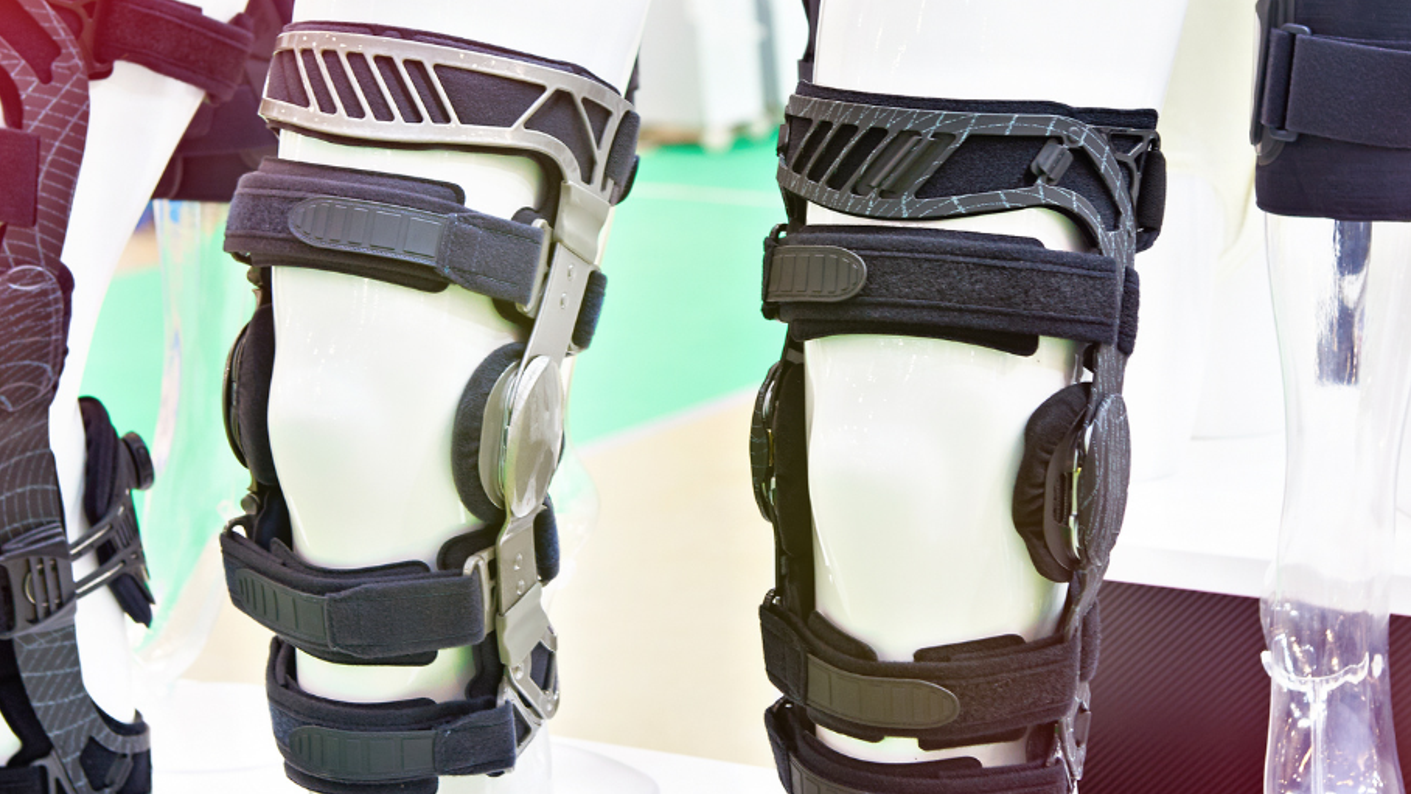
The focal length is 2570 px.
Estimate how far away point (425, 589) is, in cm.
123.3
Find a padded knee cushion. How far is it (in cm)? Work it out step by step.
Location: (477, 429)
Edge pixels: (473, 515), (490, 353)
Apparent size = sqrt((490 - 473)^2 + (515 - 353)^2) = 163 px
Physical size ≈ 7.8 cm
Distance = focal length * physical size / apparent size = 2570 * 7.8 / 163 = 123.0 cm
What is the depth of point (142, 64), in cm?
143.9
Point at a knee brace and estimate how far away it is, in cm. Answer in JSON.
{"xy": [490, 406], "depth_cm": 122.9}
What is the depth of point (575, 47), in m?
1.26
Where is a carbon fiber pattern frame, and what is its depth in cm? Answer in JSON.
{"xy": [19, 330], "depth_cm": 139.0}
